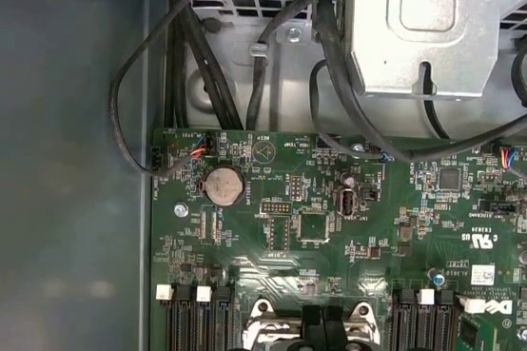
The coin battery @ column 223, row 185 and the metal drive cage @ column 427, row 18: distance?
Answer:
12.7 cm
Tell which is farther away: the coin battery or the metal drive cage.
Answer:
The coin battery
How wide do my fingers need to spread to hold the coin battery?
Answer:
2.1 cm
